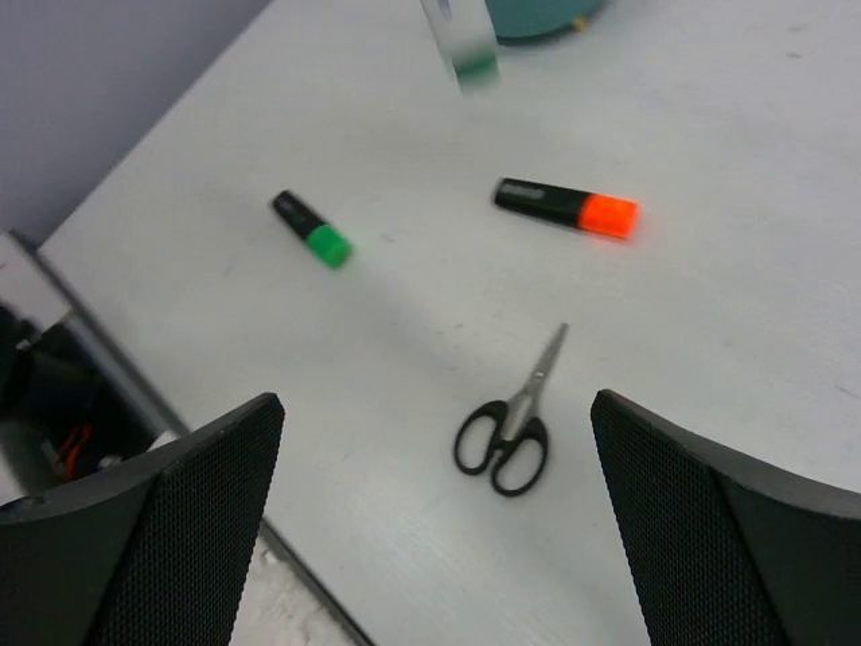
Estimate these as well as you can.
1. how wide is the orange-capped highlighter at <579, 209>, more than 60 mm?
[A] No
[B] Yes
A
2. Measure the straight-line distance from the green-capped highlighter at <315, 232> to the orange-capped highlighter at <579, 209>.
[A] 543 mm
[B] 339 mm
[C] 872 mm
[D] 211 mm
D
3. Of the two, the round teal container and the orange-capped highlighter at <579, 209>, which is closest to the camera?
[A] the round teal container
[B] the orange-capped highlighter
B
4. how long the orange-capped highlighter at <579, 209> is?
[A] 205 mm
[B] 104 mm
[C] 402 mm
B
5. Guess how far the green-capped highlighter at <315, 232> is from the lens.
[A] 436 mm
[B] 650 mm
A
